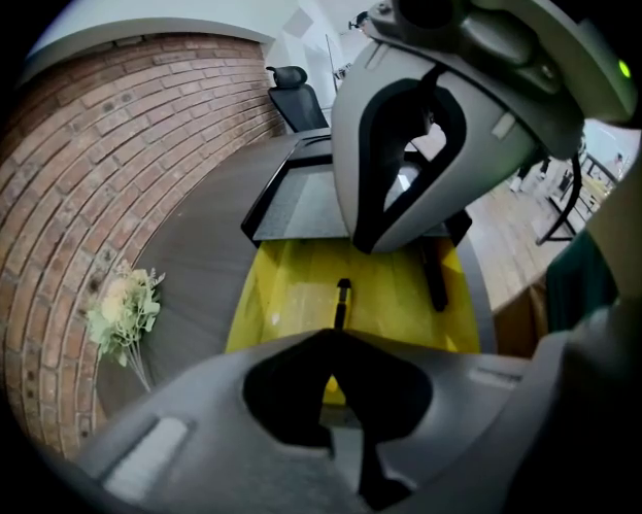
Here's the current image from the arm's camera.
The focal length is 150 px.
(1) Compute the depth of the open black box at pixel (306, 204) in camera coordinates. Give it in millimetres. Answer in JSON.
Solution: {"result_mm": 169}
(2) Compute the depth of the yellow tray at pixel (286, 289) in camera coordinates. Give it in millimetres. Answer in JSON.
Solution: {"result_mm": 181}
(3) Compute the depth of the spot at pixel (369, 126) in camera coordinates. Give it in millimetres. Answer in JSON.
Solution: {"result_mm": 62}
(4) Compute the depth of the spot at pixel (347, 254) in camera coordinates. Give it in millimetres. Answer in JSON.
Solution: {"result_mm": 191}
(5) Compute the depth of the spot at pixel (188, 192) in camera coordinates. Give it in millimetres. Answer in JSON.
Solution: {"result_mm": 494}
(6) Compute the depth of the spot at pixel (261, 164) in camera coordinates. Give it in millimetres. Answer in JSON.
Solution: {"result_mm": 455}
